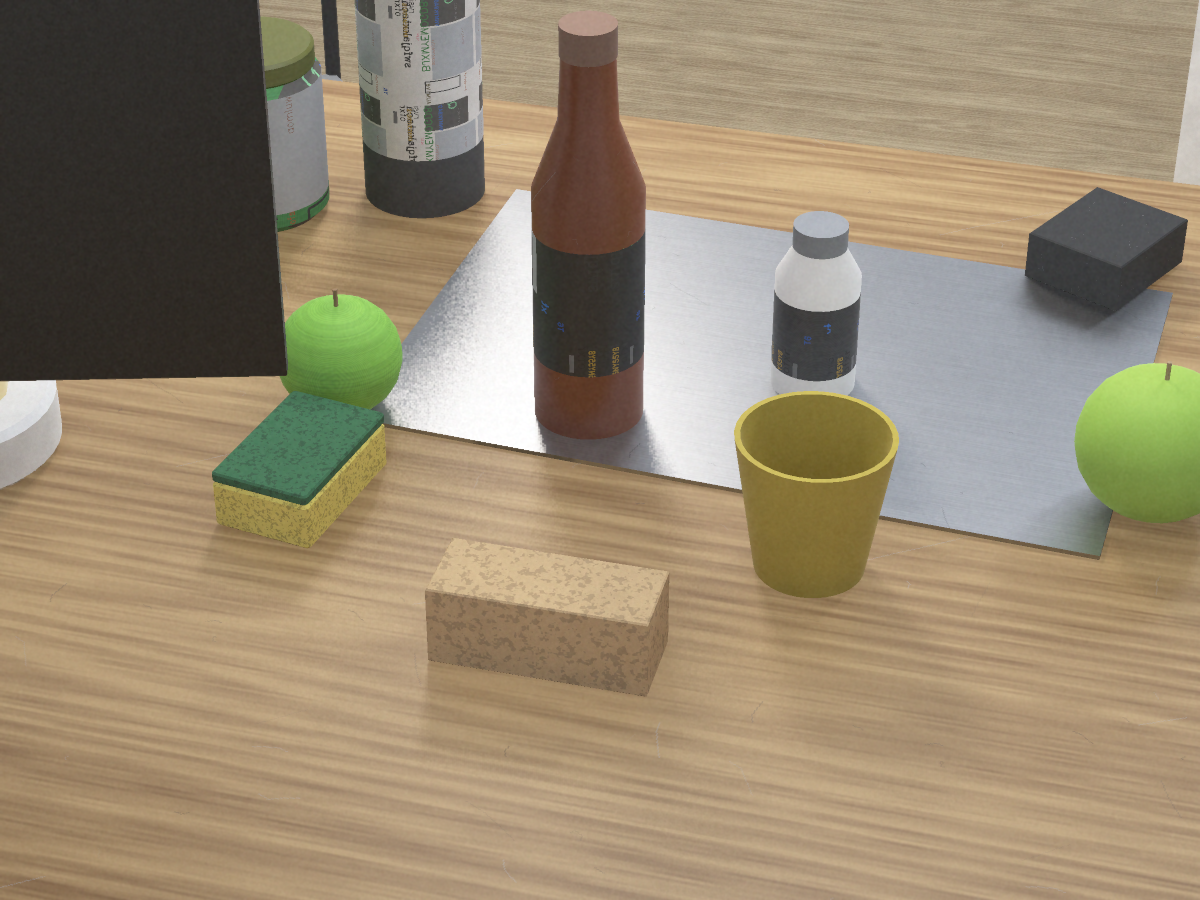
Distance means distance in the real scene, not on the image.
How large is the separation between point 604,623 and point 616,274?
0.223 metres

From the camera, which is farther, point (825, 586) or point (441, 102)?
point (441, 102)

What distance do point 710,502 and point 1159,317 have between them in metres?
0.325

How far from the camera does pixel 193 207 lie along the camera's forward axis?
113.1cm

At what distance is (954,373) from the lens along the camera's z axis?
144.0 cm

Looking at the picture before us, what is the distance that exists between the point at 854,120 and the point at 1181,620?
2.301m

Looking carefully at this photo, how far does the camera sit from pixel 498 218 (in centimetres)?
158.9

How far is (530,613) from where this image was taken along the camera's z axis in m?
1.198

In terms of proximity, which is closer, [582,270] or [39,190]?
[39,190]

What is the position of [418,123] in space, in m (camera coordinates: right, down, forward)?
(-0.111, -0.199, 1.557)

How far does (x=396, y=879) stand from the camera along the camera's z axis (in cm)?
110.7

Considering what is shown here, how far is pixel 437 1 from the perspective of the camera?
59.64 inches

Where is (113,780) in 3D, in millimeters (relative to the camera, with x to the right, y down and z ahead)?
(-221, 150, 1160)

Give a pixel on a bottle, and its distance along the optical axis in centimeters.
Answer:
[816,309], 138.0 centimeters

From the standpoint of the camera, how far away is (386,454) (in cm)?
137.7

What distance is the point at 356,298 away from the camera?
1.389 m

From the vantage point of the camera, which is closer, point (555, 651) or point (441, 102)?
point (555, 651)

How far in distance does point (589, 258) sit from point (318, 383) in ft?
0.540
